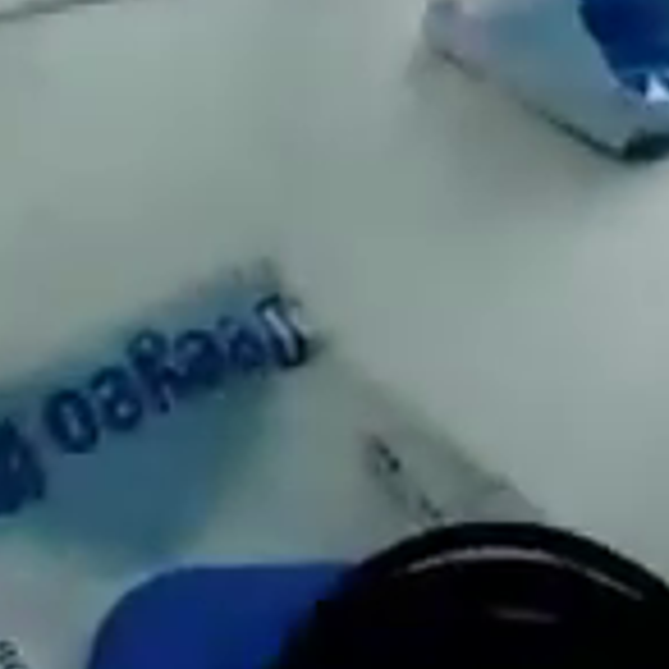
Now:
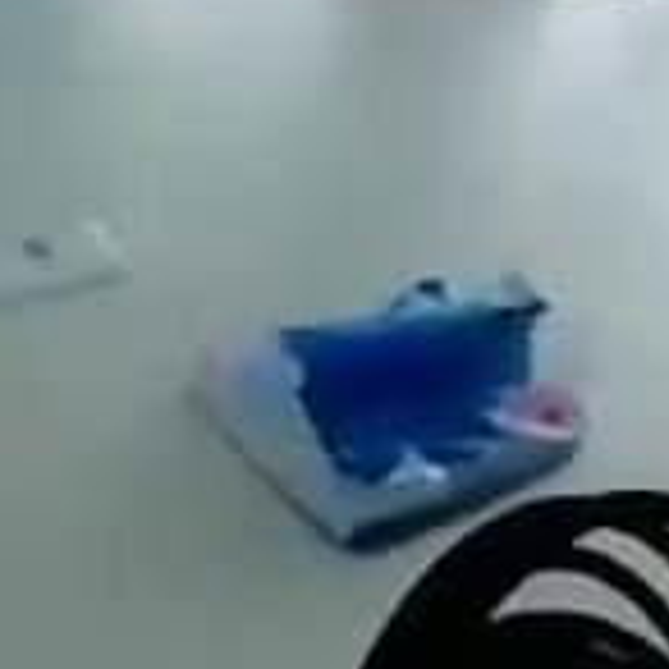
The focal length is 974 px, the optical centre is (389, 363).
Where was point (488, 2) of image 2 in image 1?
out of view
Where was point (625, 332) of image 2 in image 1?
out of view
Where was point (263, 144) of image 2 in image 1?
out of view
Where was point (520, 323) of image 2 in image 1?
out of view
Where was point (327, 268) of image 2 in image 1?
out of view
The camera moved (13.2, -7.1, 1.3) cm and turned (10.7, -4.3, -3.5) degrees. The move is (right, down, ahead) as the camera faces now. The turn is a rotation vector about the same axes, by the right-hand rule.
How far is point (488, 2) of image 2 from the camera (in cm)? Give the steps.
Match in image 1: out of view, so can't triangulate
Depth by eye: about 92.1 cm
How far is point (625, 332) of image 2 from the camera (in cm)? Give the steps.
Match in image 1: out of view, so can't triangulate
Depth by eye: about 46.0 cm
